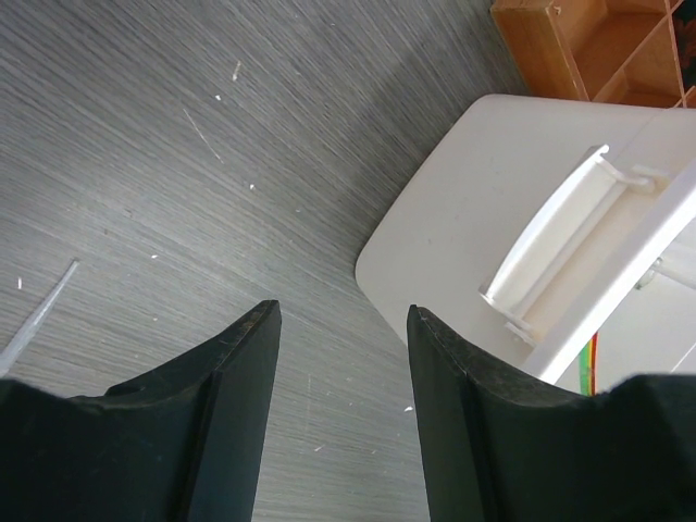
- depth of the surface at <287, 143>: 0.265m
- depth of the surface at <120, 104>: 0.216m
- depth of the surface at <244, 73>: 0.236m
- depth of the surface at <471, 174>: 0.275m
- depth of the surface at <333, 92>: 0.264m
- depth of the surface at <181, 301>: 0.281m
